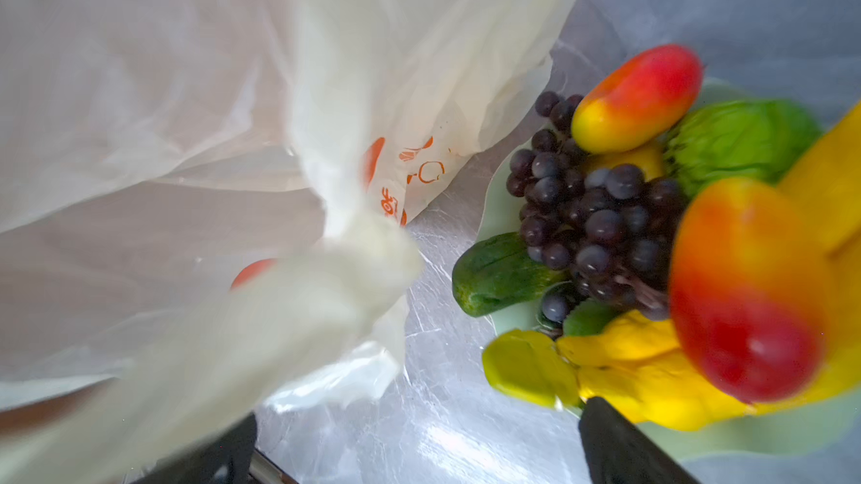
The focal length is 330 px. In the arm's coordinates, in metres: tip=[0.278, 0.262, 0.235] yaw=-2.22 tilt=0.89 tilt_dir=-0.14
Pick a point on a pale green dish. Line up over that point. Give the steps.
Pale green dish: at (795, 432)
Going straight down, the gripper lands at: (494, 381)
Gap right in the picture ≈ 0.123 m
Gap up in the picture ≈ -0.026 m
Picture right, in the arm's axes = (cos(yaw), sin(yaw)) = (cos(-2.22), sin(-2.22)) = (-0.605, -0.797)
Picture up, in the arm's axes = (-sin(yaw), cos(yaw)) = (0.797, -0.605)
Move = gap right · picture right + gap up · picture up = 0.123 · (-0.605, -0.797) + (-0.026) · (0.797, -0.605) = (-0.095, -0.082) m
Goal = tip + move = (0.278, 0.262) + (-0.095, -0.082) = (0.183, 0.180) m
Length of the move = √((-0.095)² + (-0.082)²) = 0.125 m
Lined up already (within 0.02 m)? 0.125 ≥ 0.02, so no
